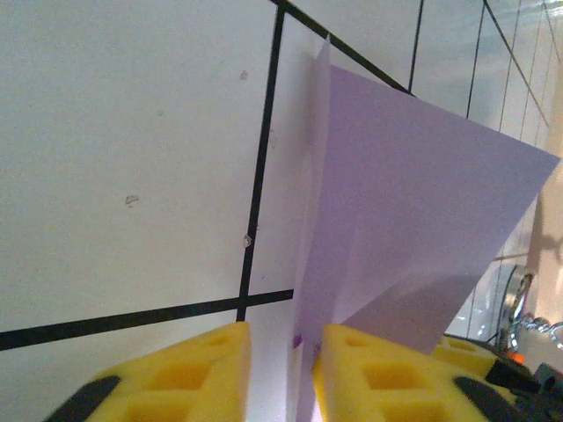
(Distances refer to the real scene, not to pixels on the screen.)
From the point at column 21, row 227 to the point at column 486, row 46 it is 32.3 cm.
From the point at column 169, row 285 to the point at column 366, row 360 it is 5.6 cm.
From the point at column 538, row 112 to the point at column 76, row 222 it is 57.3 cm.
The range from the camera to the point at column 538, row 112 is 46.7 cm.
The camera is separated from the point at column 366, row 360 by 7.1 cm.
